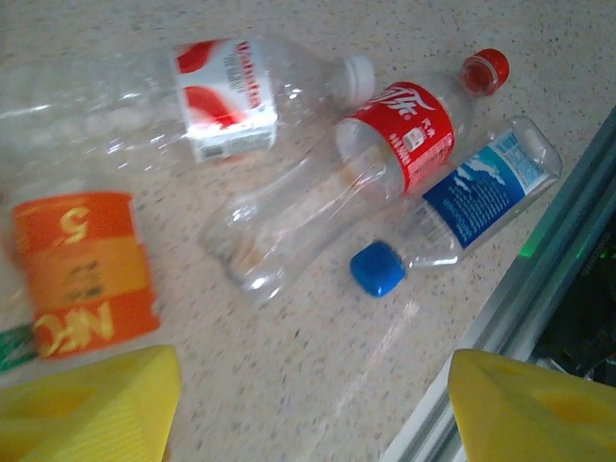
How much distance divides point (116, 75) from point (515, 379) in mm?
223

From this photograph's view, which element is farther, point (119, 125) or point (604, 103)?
point (604, 103)

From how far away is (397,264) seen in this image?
226 millimetres

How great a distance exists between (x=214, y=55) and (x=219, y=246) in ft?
0.38

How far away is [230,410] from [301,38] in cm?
26.7

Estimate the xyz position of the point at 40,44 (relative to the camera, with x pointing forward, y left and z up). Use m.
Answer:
(0.245, 0.176, 0.123)

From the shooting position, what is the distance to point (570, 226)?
0.31m

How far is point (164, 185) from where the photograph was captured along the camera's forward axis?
24.7 centimetres

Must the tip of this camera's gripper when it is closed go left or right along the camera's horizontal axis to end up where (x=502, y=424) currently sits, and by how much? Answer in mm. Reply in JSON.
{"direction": "right", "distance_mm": 35}

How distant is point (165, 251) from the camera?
0.789ft

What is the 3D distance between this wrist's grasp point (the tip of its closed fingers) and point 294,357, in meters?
0.16

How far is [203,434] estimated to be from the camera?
22.8 centimetres

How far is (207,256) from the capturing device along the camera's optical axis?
0.24 m

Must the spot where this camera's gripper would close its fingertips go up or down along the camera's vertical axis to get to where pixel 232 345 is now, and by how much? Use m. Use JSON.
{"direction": "down", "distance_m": 0.039}

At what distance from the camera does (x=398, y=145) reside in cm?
21.5

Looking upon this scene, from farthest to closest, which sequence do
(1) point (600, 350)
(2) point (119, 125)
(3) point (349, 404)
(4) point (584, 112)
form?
1. (4) point (584, 112)
2. (1) point (600, 350)
3. (3) point (349, 404)
4. (2) point (119, 125)

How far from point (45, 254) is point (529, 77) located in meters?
0.38

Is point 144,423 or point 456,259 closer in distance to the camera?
point 144,423

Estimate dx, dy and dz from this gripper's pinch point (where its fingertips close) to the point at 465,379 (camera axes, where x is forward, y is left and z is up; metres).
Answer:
(-0.009, -0.034, 0.000)

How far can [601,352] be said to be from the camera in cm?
28.2

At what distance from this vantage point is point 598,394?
6.7cm

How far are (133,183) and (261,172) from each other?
0.275 feet

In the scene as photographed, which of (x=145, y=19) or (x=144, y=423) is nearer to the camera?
(x=144, y=423)

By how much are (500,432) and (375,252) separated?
0.16 metres

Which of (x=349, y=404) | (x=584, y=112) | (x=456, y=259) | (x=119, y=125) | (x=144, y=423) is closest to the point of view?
(x=144, y=423)

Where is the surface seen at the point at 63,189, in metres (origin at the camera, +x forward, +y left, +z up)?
(0.182, 0.120, 0.020)

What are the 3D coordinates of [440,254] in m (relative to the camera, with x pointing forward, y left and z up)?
(0.227, -0.080, -0.015)
